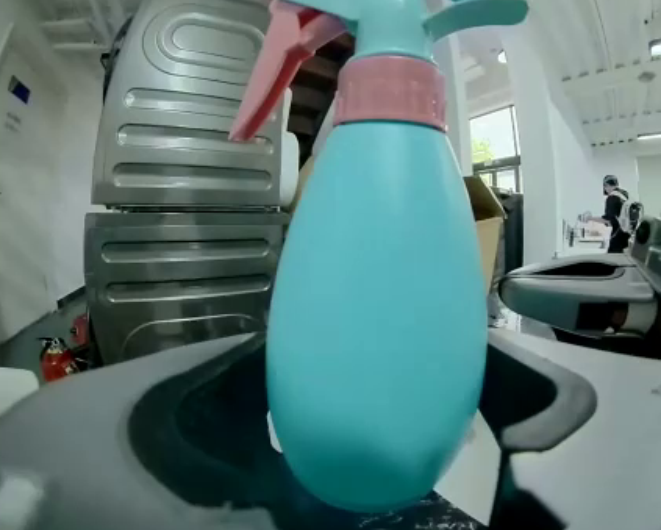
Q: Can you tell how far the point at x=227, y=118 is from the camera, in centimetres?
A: 51.3 centimetres.
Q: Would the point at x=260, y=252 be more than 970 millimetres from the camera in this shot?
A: No.
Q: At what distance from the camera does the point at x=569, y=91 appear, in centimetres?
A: 159.4 centimetres.
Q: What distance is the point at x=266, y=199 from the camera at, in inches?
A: 23.8 inches.
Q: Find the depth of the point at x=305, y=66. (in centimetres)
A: 130.5 centimetres.
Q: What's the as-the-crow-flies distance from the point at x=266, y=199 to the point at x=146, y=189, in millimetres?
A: 294 millimetres.
